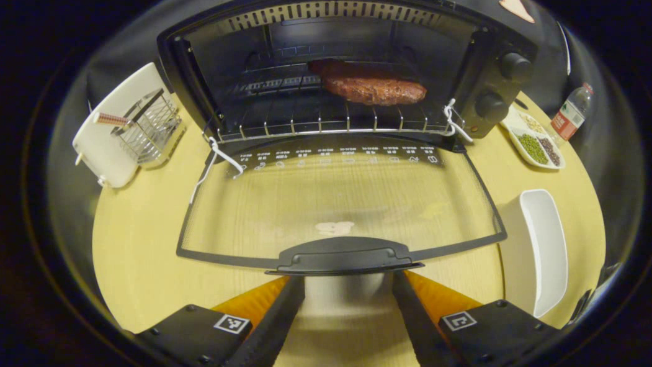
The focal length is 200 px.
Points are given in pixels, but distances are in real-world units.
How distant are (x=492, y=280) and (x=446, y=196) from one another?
12.3cm

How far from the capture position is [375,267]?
12.9cm

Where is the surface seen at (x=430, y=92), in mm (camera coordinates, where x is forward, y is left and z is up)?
(167, -108, 110)

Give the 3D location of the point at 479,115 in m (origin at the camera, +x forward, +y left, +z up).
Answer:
(0.160, -0.168, 0.088)

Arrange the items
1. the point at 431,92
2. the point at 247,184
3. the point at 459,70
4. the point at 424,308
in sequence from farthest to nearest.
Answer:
1. the point at 247,184
2. the point at 431,92
3. the point at 459,70
4. the point at 424,308

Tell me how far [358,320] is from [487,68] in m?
0.288

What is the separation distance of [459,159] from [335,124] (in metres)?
0.163

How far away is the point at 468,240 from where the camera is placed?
0.152 metres

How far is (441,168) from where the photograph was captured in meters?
0.205

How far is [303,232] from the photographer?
17.9 cm

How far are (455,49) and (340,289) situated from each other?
28.0 centimetres

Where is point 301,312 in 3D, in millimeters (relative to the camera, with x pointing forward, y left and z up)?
(139, 24, -128)

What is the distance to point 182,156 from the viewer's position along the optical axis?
0.255 meters

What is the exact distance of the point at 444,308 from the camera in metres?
0.069

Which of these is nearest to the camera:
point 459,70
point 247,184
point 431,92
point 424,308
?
point 424,308

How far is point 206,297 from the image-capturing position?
14.5cm

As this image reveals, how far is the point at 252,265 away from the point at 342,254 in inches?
3.33

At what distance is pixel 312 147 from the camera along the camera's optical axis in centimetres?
23.6

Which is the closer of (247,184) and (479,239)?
(479,239)

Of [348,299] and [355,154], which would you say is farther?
[355,154]

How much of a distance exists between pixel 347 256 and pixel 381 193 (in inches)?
3.40

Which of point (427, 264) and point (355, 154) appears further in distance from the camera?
point (355, 154)

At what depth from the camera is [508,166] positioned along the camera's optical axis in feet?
0.658
